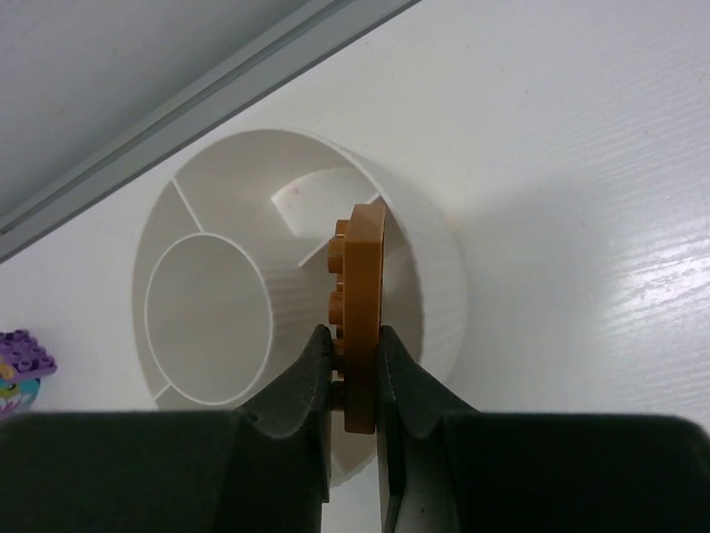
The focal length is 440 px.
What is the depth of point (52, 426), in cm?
3.4
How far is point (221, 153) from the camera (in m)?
0.20
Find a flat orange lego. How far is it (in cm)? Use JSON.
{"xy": [363, 261], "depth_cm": 11.1}
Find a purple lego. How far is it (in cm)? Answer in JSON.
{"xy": [22, 355], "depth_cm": 38.8}
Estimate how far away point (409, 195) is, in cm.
23.7
